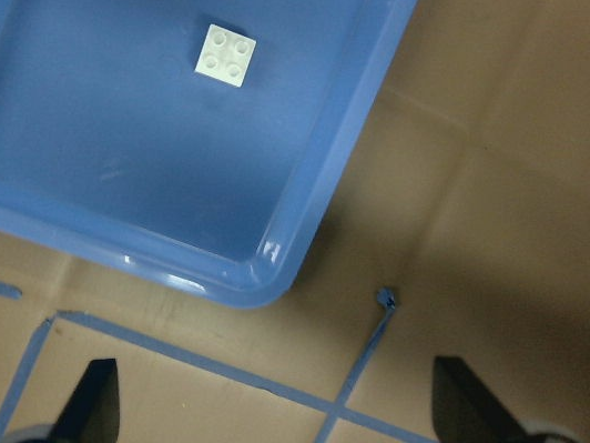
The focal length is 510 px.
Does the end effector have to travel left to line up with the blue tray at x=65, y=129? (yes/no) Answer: yes
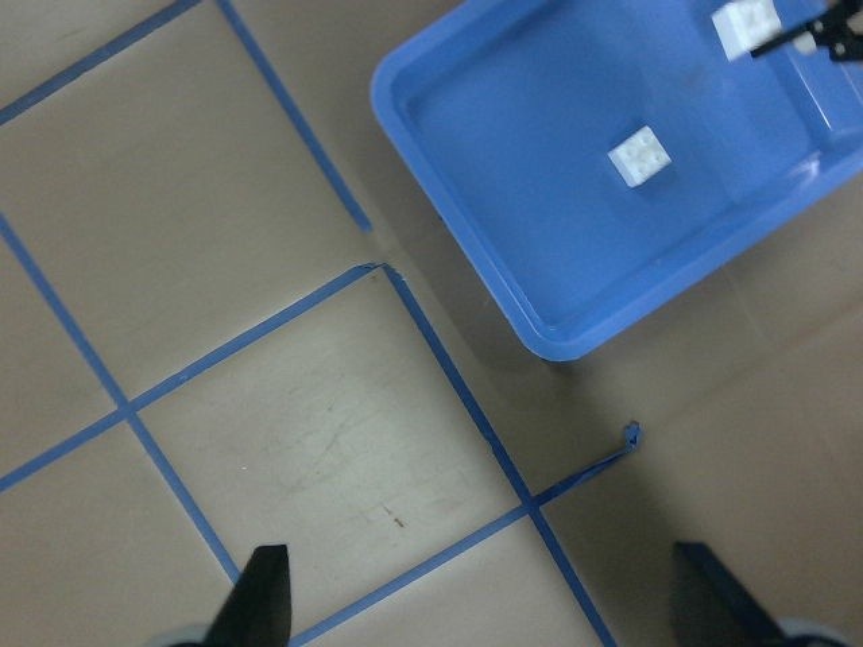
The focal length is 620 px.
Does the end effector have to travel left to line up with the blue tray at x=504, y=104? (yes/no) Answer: no
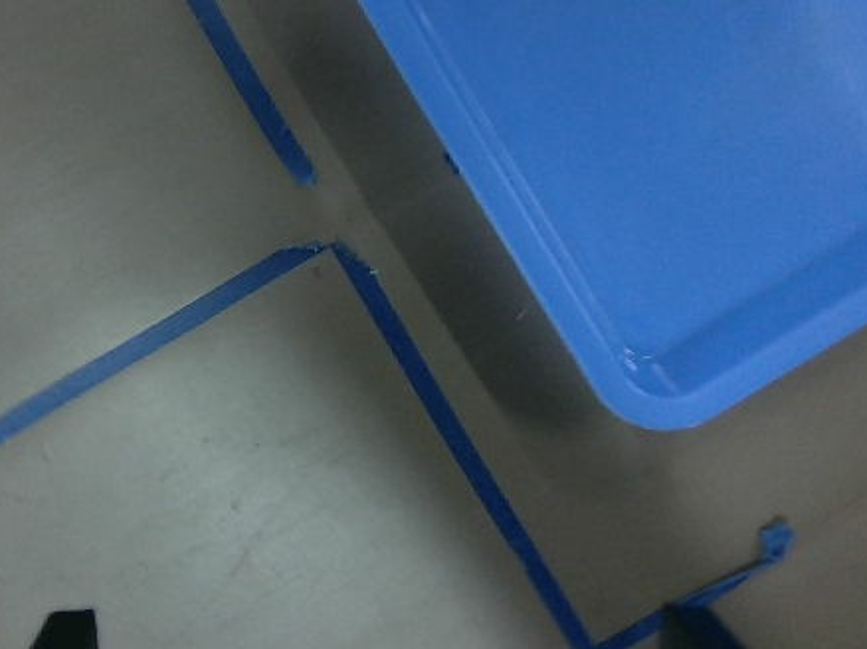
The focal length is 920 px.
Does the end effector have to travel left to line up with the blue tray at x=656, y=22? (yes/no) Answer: no
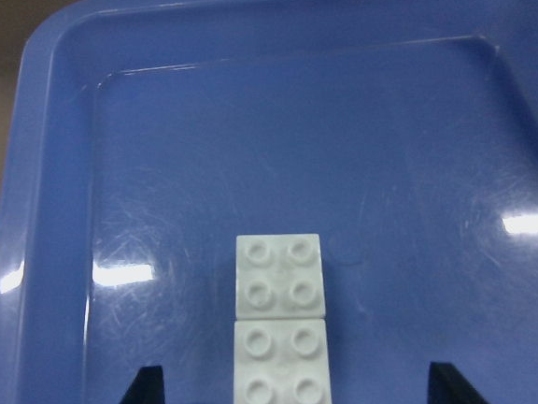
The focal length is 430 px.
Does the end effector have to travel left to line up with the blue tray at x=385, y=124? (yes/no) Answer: no
